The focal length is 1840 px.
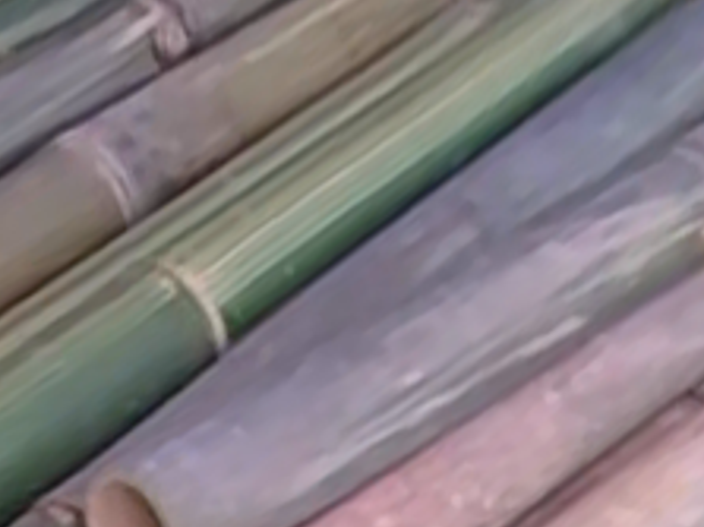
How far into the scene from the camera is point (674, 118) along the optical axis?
96.8cm

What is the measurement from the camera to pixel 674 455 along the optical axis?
817 mm

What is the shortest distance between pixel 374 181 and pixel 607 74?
15.1 cm

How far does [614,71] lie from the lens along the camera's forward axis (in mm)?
981

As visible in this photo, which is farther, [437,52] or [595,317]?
[437,52]

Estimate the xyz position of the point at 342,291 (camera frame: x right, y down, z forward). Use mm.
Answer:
(-5, 13, 846)

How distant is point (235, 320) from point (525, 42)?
0.260 metres

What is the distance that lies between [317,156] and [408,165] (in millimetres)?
54

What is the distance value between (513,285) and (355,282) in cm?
8.2

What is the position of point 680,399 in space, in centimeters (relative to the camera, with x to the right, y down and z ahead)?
(15.7, 6.6, 91.0)

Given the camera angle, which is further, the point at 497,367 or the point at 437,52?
the point at 437,52

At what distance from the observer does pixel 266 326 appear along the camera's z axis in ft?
2.709

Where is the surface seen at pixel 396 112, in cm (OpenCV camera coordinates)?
(2.2, -7.8, 96.7)

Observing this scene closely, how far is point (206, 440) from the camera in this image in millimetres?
677

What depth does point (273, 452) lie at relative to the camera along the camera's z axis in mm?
696

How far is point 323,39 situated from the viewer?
1.060 metres

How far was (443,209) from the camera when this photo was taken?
87.6 cm

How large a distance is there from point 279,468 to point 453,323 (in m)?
0.112

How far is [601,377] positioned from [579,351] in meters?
0.018

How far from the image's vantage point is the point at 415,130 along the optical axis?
0.942 m
